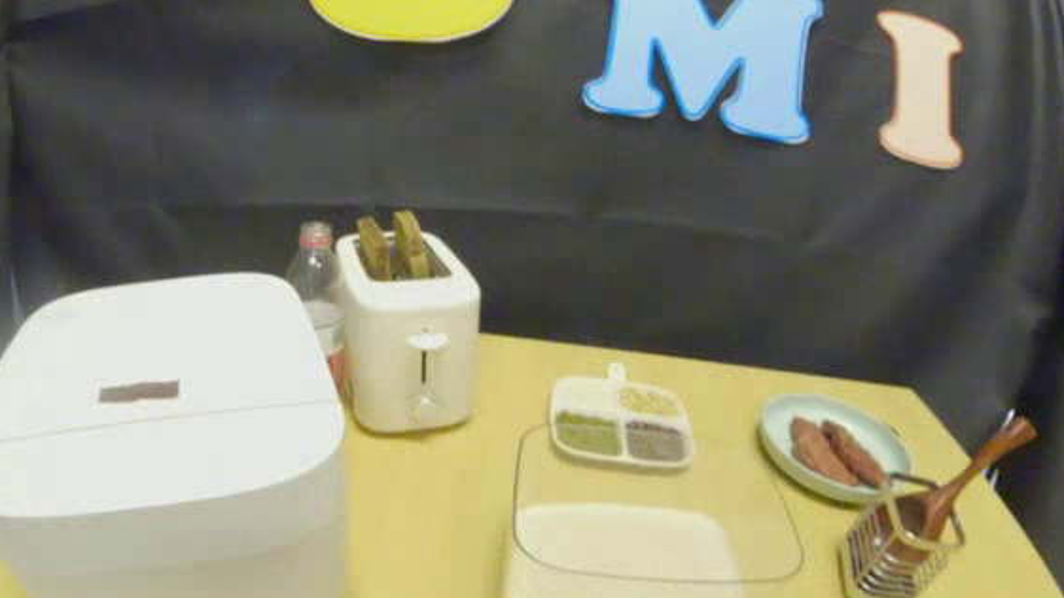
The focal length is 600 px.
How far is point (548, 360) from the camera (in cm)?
83.1
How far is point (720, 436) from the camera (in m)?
0.684
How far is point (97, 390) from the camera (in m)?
0.352
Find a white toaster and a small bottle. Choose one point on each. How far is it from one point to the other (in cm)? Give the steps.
White toaster: at (413, 313), depth ≈ 58.6 cm
Small bottle: at (311, 275), depth ≈ 62.3 cm
Gap across the image ≈ 12.4 cm
Depth gap = 62.3 - 58.6 = 3.7 cm
Distance = sqrt(gap across the image^2 + depth gap^2) = sqrt(12.4^2 + 3.7^2) = 12.9 cm
